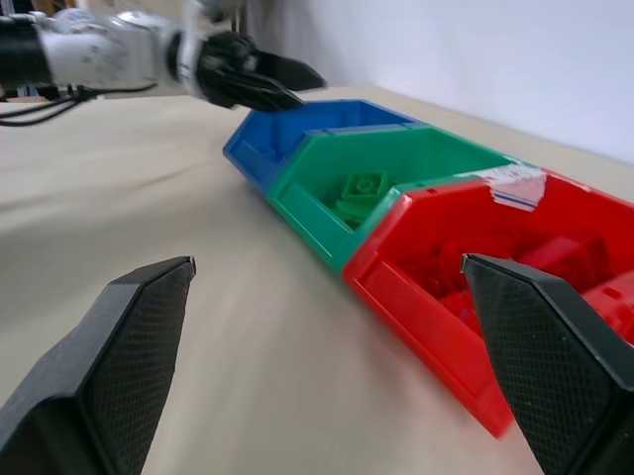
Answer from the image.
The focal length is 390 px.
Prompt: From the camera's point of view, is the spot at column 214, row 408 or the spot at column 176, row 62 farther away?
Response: the spot at column 176, row 62

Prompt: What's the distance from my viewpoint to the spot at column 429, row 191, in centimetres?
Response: around 24.6 cm

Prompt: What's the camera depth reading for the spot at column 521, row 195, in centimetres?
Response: around 28.4 cm

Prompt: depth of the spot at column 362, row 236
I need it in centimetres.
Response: around 24.8 cm

